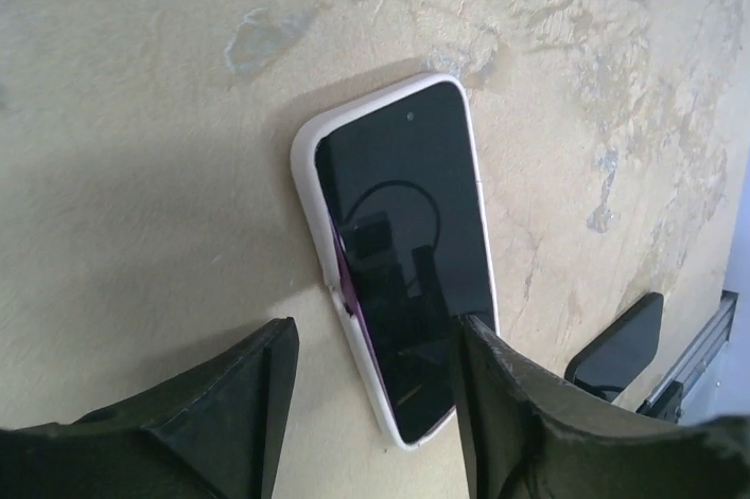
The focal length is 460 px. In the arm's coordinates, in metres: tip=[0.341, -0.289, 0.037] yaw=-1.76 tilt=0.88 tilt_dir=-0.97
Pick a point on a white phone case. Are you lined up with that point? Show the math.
White phone case: at (347, 112)
Spot straight below the gripper: (341, 308)
Offset right in the picture ≈ 0.000 m
Offset up in the picture ≈ 0.067 m
Picture right, in the arm's axes = (cos(yaw), sin(yaw)) = (cos(-1.76), sin(-1.76)) = (-0.188, -0.982)
Picture up, in the arm's axes = (-sin(yaw), cos(yaw)) = (0.982, -0.188)
Move = offset right × picture right + offset up × picture up = 0.000 × (-0.188, -0.982) + 0.067 × (0.982, -0.188) = (0.066, -0.013) m
Target = tip + move = (0.341, -0.289) + (0.066, -0.013) = (0.407, -0.302) m
Length of the move = √(0.066² + (-0.013)²) = 0.067 m
Lined up (within 0.02 m)? 0.067 ≥ 0.02, so no
